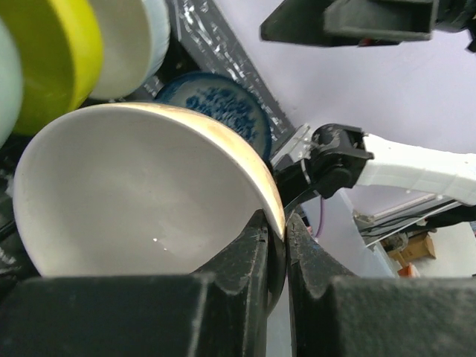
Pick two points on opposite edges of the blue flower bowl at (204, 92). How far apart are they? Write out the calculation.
Real size ≈ 9.7 cm
Edges: (174, 79), (270, 131)
Size in the image = √((270 - 174)² + (131 - 79)²) = 109 px
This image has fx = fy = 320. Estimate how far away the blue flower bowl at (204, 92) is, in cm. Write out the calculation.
Distance from the camera = focal length · real size / size in the image = 320 · 9.7 / 109 = 28.5 cm
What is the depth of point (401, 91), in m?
0.669
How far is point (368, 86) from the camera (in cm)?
68.2
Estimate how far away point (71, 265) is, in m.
0.152
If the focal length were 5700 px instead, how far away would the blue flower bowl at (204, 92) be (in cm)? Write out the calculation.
Distance from the camera = focal length · real size / size in the image = 5700 · 9.7 / 109 = 507.2 cm
